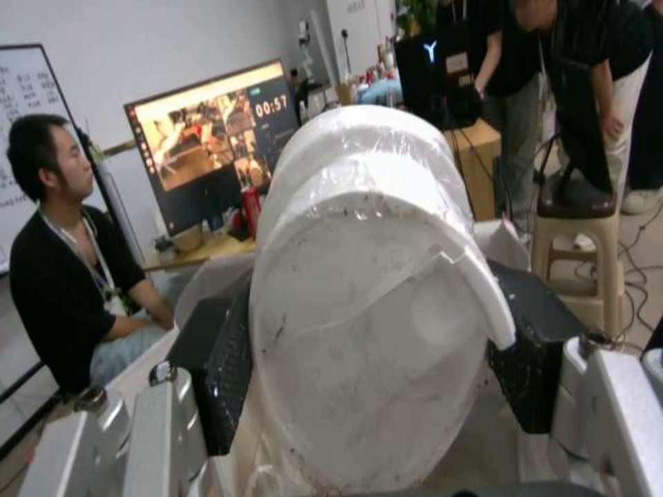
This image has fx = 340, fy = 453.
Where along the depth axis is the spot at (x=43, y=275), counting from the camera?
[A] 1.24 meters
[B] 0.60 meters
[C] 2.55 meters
A
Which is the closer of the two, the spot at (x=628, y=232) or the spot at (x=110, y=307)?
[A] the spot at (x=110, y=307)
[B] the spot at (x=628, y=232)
A
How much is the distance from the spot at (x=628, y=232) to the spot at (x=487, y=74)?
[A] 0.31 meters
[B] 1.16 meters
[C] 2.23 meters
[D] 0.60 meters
B
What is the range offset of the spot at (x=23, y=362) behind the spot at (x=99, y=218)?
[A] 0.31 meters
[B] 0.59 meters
B
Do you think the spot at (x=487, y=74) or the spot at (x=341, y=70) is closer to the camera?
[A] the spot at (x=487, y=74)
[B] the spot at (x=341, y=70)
A
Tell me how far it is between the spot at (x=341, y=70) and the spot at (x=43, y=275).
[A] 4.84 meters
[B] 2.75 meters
A
